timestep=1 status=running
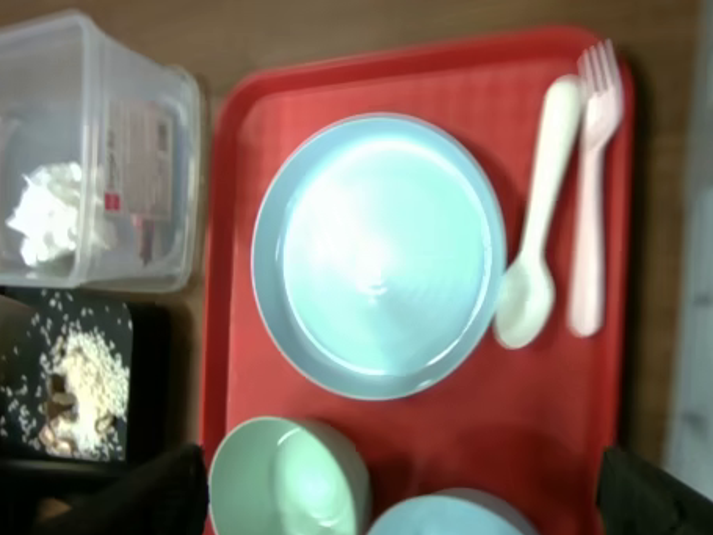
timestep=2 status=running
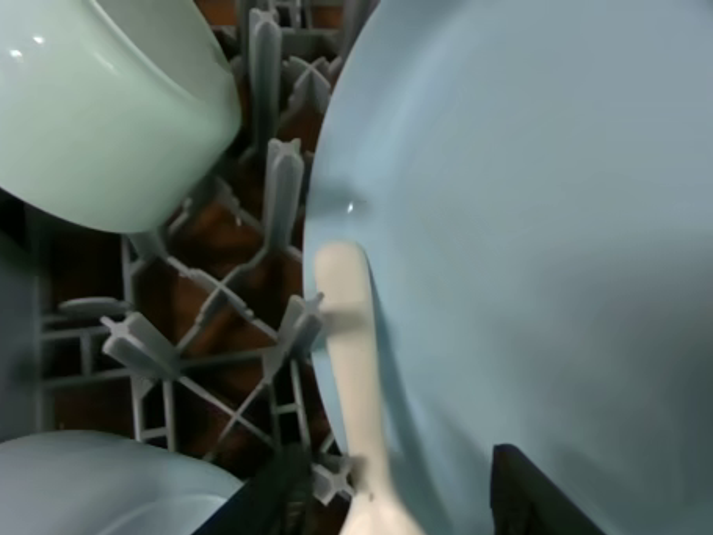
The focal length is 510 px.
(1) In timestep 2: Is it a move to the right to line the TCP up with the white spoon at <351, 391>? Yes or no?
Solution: No
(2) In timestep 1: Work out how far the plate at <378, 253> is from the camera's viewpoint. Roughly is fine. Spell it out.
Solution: Thirty-five centimetres
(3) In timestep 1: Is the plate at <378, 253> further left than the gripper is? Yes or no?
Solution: Yes
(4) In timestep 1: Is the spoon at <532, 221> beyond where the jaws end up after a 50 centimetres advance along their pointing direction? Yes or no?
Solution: No
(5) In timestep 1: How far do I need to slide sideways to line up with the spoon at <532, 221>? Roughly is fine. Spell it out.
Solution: Seven centimetres right
